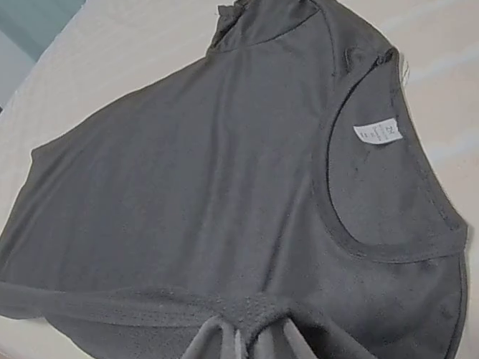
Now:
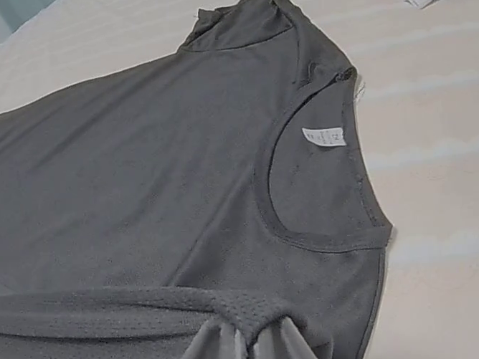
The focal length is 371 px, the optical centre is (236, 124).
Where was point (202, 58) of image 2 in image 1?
[233, 58]
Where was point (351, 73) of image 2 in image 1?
[391, 54]
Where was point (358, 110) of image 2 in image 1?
[407, 95]
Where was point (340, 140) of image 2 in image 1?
[395, 133]
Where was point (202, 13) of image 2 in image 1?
[222, 9]
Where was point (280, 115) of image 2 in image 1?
[326, 113]
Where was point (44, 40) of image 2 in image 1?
[67, 67]
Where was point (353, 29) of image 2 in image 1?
[381, 1]
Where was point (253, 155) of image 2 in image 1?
[307, 163]
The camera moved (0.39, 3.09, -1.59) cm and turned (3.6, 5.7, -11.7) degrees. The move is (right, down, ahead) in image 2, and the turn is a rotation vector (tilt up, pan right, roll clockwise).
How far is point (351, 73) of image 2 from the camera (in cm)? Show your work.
Same point in image 1: (391, 54)
Lens distortion: too large to triangulate
Estimated depth ≈ 33.4 cm
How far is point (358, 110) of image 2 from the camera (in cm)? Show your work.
Same point in image 1: (407, 95)
Lens distortion: too large to triangulate
Estimated depth ≈ 30.3 cm
